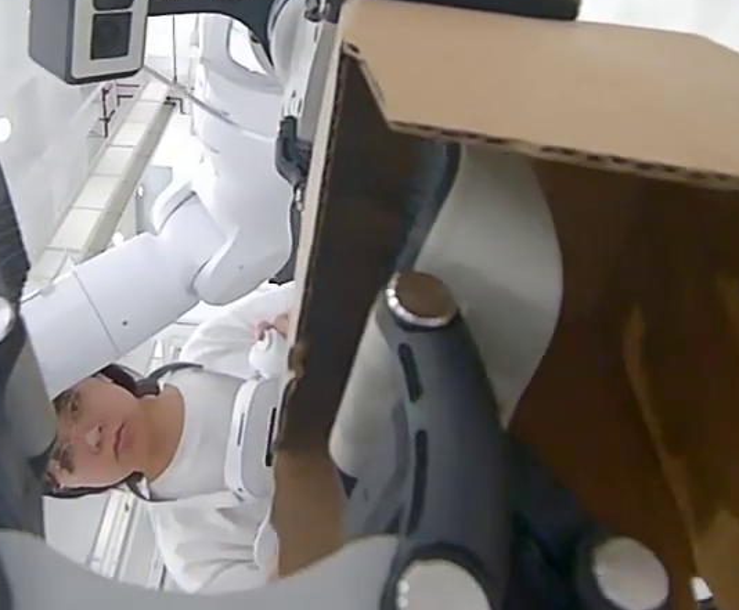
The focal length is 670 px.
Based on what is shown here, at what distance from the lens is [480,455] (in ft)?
0.267

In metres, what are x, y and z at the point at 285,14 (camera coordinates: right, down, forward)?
(-0.032, -0.117, 0.251)

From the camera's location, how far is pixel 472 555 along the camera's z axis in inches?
2.86

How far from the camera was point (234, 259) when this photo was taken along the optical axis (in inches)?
20.97

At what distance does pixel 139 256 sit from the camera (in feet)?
1.776

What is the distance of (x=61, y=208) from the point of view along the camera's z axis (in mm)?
5722

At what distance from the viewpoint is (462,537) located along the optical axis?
0.074 m

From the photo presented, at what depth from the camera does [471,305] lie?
0.343 feet

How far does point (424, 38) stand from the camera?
112 mm

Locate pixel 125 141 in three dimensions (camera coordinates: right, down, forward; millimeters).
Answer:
(-2424, -1602, 6199)

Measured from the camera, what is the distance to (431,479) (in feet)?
0.254

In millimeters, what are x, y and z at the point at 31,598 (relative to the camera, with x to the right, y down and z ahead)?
(-31, 27, 62)
